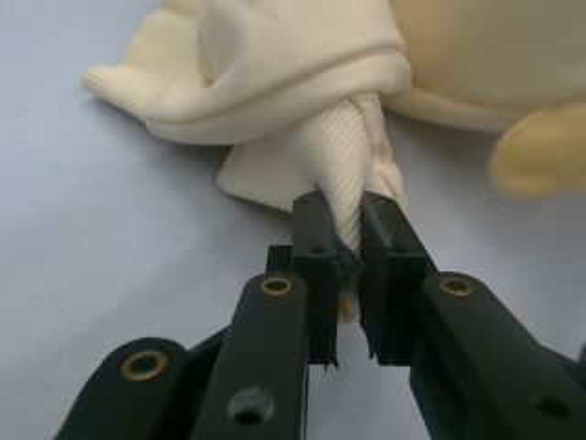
How far off is the cream cloth at (343, 165) from whoever took this picture (millimetres)? A rough figure will do. Reply in plain English. That's 101 millimetres.
How far is the point at (585, 296) from me, looking through this camera (millimetres)? A rough figure will do. Reply in plain English. The point at (585, 296) sits about 141 millimetres away.
Now determine: the point at (28, 54) or the point at (119, 259), which is farther from the camera? Reply in plain English. I'd go with the point at (28, 54).
I need the actual distance from the point at (460, 261) to the cream cloth at (343, 165), not the on-screen one. Report lengths in millimetres. A rough figure will do. Reply in plain English. I get 66 millimetres.
